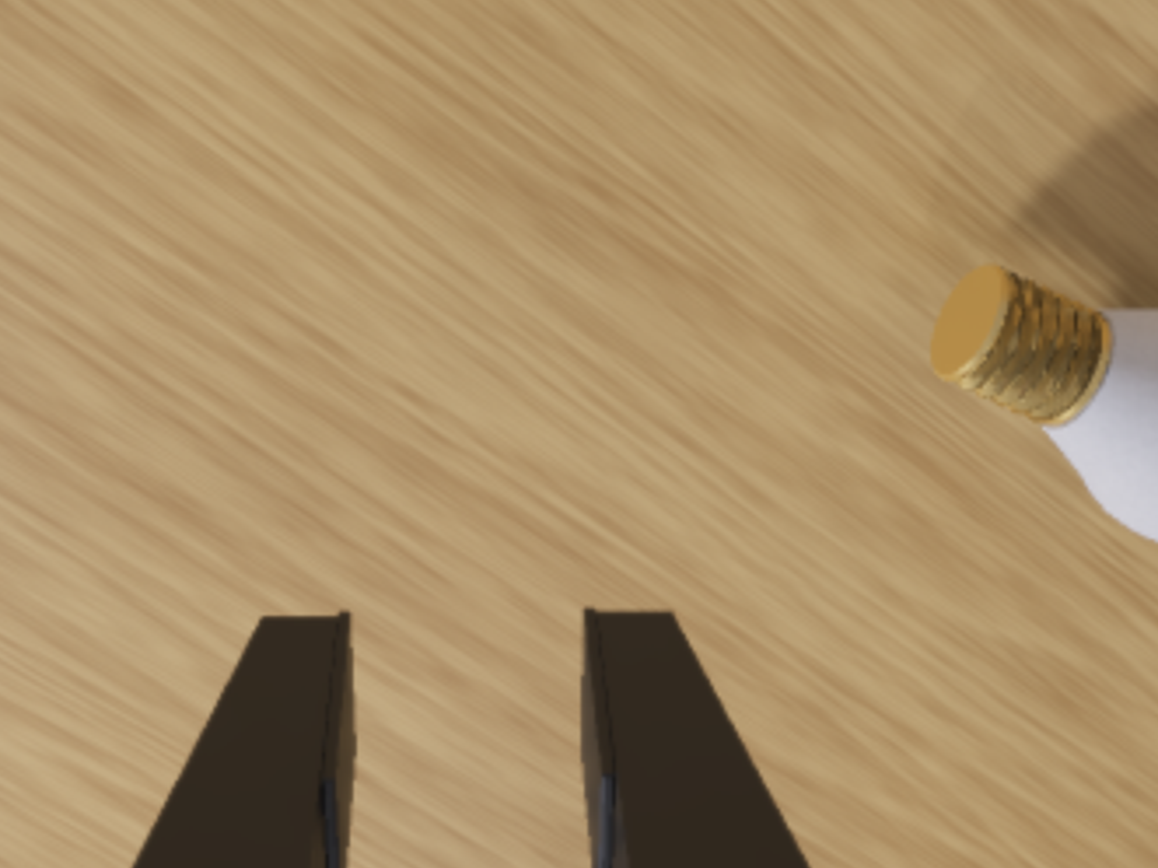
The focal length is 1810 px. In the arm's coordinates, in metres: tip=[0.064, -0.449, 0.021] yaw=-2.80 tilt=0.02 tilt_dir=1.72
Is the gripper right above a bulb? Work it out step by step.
Bulb: pixel (1145, 404)
Spot straight below the gripper: (467, 268)
Error right in the image ≈ 0.071 m
Error up in the image ≈ -0.006 m
Image right, in the arm's axes = (cos(yaw), sin(yaw)) = (cos(-2.80), sin(-2.80)) = (-0.942, -0.335)
Image up, in the arm's axes = (-sin(yaw), cos(yaw)) = (0.335, -0.942)
Move = error right × image right + error up × image up = 0.071 × (-0.942, -0.335) + (-0.006) × (0.335, -0.942) = (-0.069, -0.018) m
New position = tip + move = (0.064, -0.449) + (-0.069, -0.018) = (-0.005, -0.467) m
Length of the move = √((-0.069)² + (-0.018)²) = 0.071 m
Lined up (within 0.02 m)? 0.071 ≥ 0.02, so no
